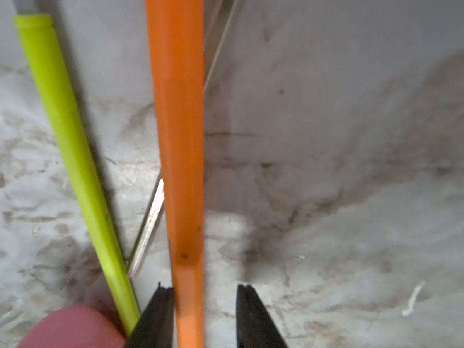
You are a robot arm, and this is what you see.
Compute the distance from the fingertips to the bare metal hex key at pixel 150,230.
3.2 cm
